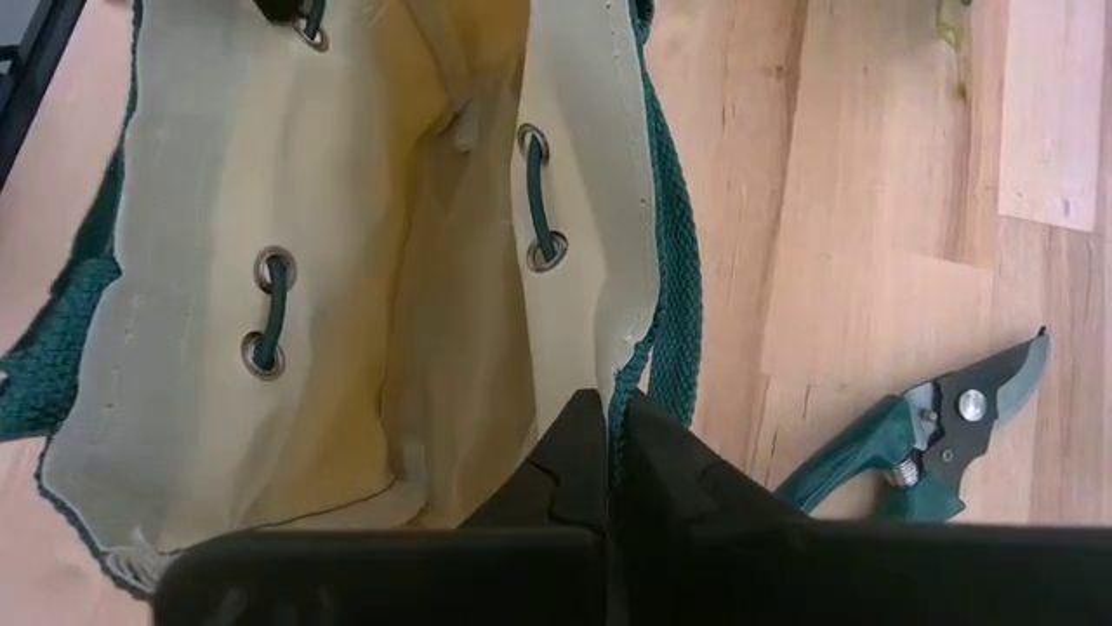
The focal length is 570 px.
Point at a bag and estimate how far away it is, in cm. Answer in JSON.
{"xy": [384, 259], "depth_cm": 21.4}
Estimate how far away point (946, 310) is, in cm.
23.5
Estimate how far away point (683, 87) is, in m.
0.256
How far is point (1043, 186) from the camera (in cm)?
24.7
